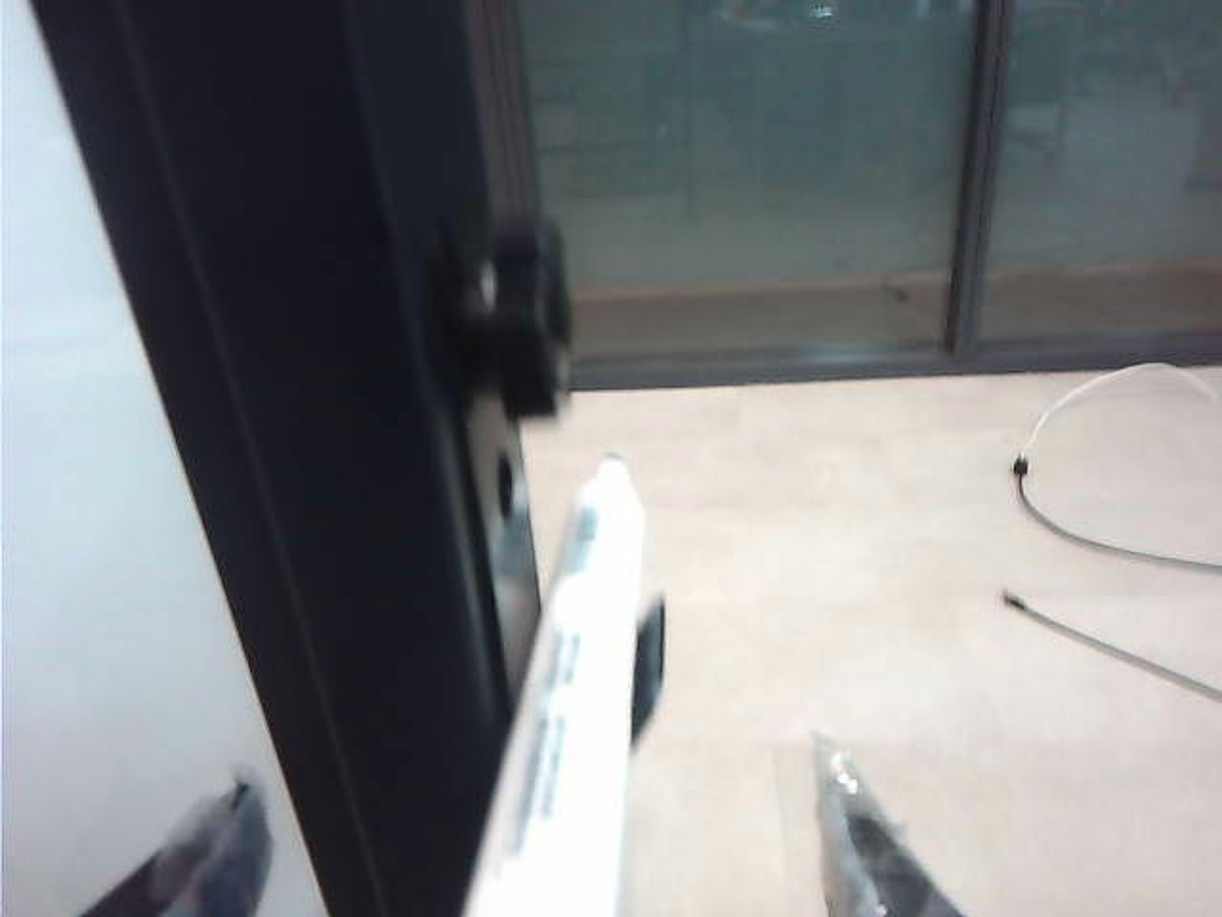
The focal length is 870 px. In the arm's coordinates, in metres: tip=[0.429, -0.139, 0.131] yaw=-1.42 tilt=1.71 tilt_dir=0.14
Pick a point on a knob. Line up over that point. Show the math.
Knob: pixel (526, 325)
Going straight down, the gripper lands at: (540, 793)
Offset right in the picture: about 0.002 m
Offset up in the picture: about 0.013 m
Picture right, in the arm's axes = (cos(yaw), sin(yaw)) = (cos(-1.42), sin(-1.42)) = (0.150, -0.989)
Picture up, in the arm's axes = (-sin(yaw), cos(yaw)) = (0.989, 0.150)
Move = offset right * picture right + offset up * picture up = 0.002 * (0.150, -0.989) + 0.013 * (0.989, 0.150) = (0.013, 0.000) m
Target = tip + move = (0.429, -0.139) + (0.013, 0.000) = (0.442, -0.139) m
Length of the move = sqrt(0.013^2 + 0.000^2) = 0.013 m
Lined up to begin with (within 0.02 m)? 0.013 < 0.02, so yes
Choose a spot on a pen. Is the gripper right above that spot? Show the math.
Pen: pixel (575, 652)
Going straight down, the gripper lands at: (540, 793)
Offset right in the picture: about 0.003 m
Offset up in the picture: about 0.020 m
Picture right, in the arm's axes = (cos(yaw), sin(yaw)) = (cos(-1.42), sin(-1.42)) = (0.150, -0.989)
Picture up, in the arm's axes = (-sin(yaw), cos(yaw)) = (0.989, 0.150)
Move = offset right * picture right + offset up * picture up = 0.003 * (0.150, -0.989) + 0.020 * (0.989, 0.150) = (0.020, 0.000) m
Target = tip + move = (0.429, -0.139) + (0.020, 0.000) = (0.449, -0.139) m
Length of the move = sqrt(0.020^2 + 0.000^2) = 0.02000 m
Lined up (within 0.02 m)? 0.02000 >= 0.02, so no
